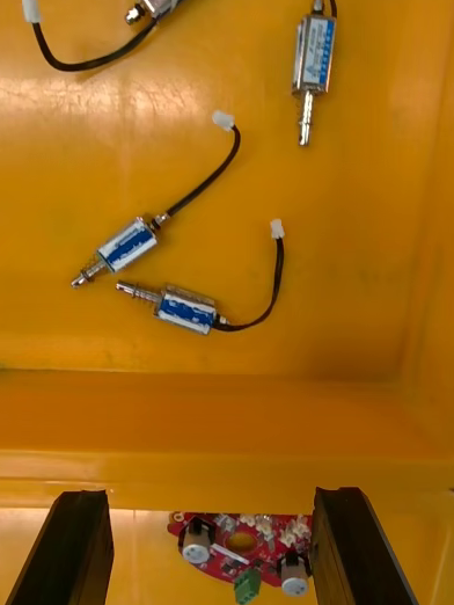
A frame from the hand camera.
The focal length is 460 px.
What depth would a depth sensor at the camera report for the surface at (218, 199) in centimetres? Answer: 22.6 centimeters
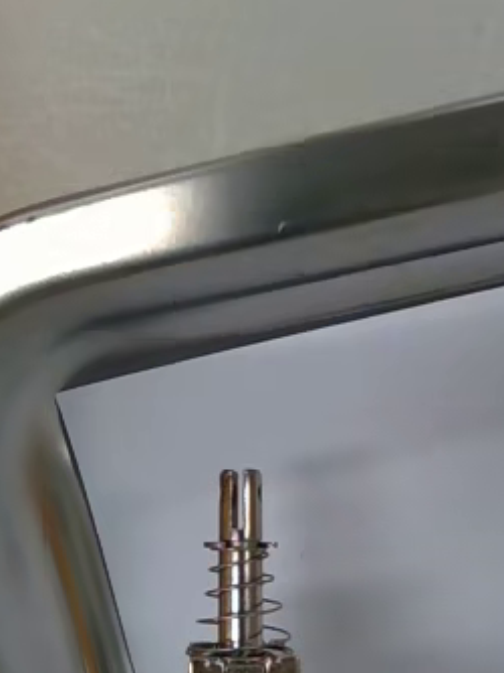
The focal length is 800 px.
What depth would a depth sensor at the camera report for the surface at (33, 186) in centimetres? Answer: 13.6 centimeters
